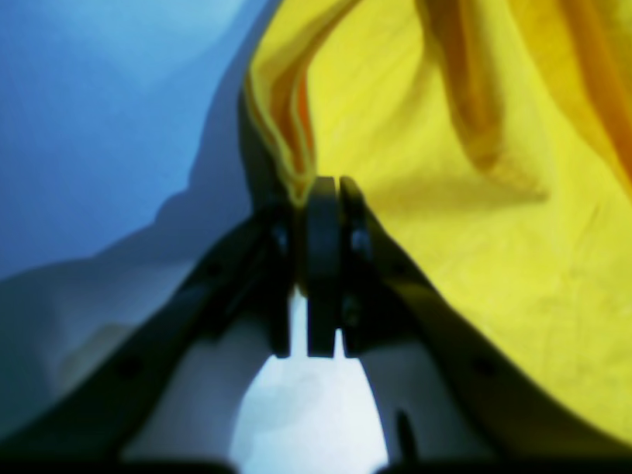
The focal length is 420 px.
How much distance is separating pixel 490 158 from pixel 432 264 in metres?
0.05

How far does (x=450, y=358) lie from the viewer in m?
0.07

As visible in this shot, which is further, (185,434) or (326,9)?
(326,9)

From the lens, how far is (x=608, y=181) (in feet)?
0.61

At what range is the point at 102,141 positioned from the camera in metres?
0.12

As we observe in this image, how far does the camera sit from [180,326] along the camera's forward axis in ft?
0.23

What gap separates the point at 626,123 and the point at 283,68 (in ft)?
0.50

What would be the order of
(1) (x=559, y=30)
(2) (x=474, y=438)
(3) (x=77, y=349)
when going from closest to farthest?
(2) (x=474, y=438), (3) (x=77, y=349), (1) (x=559, y=30)

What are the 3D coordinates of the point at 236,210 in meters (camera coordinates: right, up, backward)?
(-0.026, 0.008, -0.135)

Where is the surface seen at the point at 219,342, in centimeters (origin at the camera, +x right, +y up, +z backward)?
(-1.8, -1.9, -7.6)

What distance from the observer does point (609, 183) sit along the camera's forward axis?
7.28 inches

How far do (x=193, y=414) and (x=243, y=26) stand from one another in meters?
0.11

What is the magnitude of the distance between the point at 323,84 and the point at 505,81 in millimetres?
70

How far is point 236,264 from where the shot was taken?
86 mm

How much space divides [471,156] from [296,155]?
7.1cm

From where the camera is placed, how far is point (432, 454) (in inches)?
2.65

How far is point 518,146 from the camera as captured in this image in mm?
159

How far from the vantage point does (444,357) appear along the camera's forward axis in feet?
0.21

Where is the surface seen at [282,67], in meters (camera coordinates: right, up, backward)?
(-0.011, 0.053, -0.131)

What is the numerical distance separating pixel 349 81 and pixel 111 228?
0.09m

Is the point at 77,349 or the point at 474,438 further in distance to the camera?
the point at 77,349

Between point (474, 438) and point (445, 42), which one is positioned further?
point (445, 42)

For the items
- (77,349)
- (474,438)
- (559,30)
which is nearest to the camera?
(474,438)
